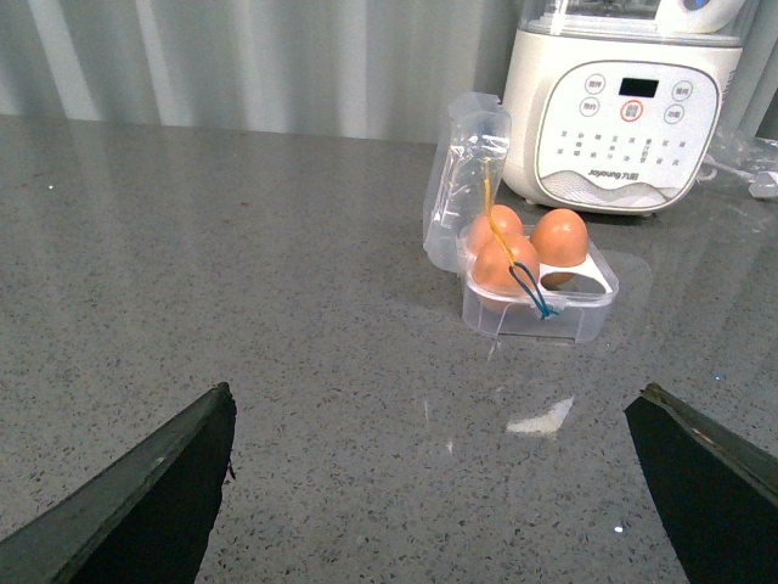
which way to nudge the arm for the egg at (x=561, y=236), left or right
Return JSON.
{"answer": "right"}
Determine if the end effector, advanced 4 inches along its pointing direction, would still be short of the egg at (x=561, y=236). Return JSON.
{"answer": true}
